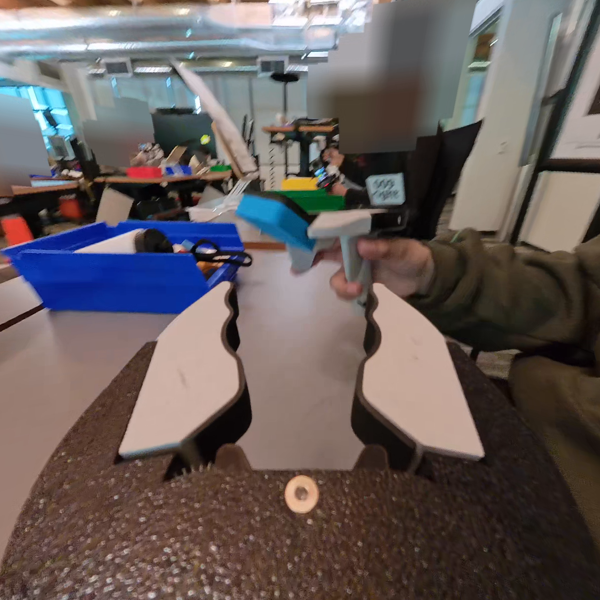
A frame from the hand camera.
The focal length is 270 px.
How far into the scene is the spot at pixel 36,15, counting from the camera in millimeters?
4604 millimeters.
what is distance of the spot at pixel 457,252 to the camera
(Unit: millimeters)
305 millimeters.
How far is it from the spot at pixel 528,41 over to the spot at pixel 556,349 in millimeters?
4246 millimeters.
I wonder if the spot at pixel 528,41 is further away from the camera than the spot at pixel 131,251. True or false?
True.
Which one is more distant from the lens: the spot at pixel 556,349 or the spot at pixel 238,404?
The spot at pixel 556,349.
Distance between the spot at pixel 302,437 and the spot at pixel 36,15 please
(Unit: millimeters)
7717 millimeters.
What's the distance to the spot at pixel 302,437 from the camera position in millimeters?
237 millimeters.
